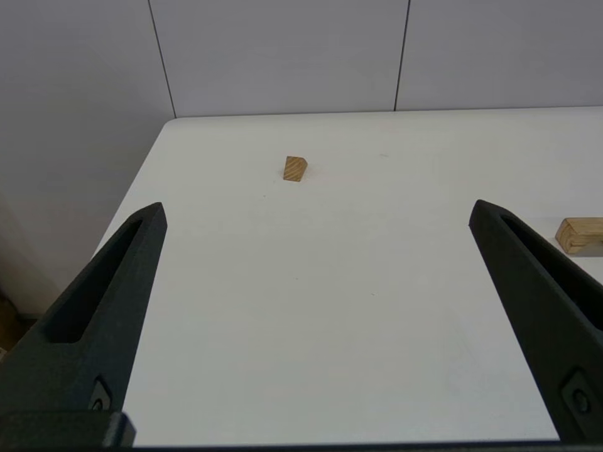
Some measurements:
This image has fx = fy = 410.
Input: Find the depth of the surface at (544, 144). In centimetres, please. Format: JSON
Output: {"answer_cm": 64.1}
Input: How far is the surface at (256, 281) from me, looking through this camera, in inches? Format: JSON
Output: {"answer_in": 16.9}
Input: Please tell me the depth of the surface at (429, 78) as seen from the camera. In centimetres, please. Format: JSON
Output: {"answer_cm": 70.3}
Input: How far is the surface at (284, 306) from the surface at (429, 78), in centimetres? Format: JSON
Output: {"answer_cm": 50.8}
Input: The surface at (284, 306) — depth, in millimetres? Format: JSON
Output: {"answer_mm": 403}
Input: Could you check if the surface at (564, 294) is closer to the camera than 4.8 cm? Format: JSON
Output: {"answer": false}
